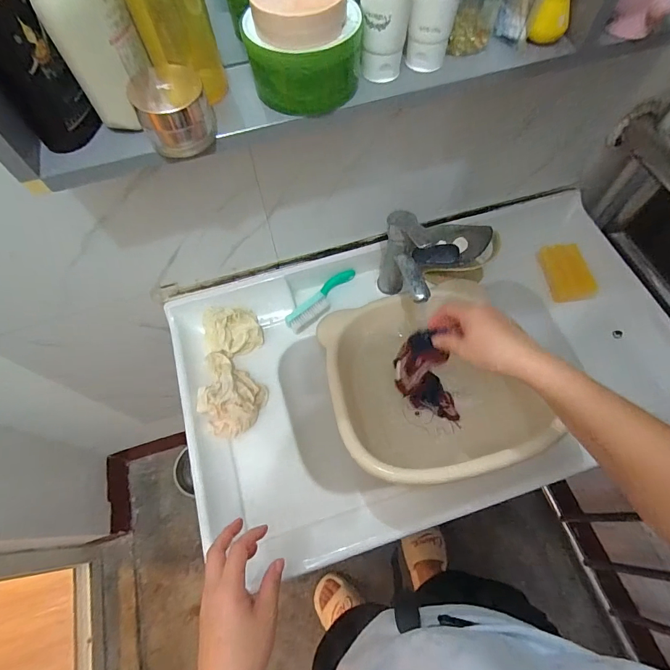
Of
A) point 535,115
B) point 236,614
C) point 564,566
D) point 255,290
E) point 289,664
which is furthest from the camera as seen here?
point 564,566

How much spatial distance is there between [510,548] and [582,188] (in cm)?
112.4

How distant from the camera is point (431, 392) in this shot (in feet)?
2.141

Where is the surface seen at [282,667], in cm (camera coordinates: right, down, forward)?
(-14.9, 94.9, 109.6)

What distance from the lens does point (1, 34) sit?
0.884 ft

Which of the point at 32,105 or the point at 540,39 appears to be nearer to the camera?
the point at 32,105

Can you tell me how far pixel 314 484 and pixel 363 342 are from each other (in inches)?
10.06

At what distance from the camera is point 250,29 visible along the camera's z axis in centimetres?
31.8

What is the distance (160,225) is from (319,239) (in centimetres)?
25.4

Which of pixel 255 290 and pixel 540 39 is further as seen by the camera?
pixel 255 290

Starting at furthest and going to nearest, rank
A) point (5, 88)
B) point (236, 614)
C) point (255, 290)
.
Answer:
point (255, 290) > point (236, 614) > point (5, 88)

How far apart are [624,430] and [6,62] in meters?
0.574

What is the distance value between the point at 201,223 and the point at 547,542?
1.388m

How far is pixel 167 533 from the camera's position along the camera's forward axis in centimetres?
129.3

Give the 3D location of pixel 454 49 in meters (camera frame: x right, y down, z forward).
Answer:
(0.118, -0.279, 0.376)

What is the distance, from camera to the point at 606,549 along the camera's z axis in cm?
107.9

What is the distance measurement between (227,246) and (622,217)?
69.9 cm

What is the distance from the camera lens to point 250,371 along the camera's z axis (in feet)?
2.190

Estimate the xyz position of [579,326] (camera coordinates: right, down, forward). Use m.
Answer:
(0.430, -0.015, 0.677)

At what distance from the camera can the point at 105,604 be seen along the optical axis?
48.15 inches

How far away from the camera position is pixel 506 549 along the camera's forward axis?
1.267 meters

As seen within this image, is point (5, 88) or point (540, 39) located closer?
point (5, 88)

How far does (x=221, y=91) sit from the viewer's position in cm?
36.3
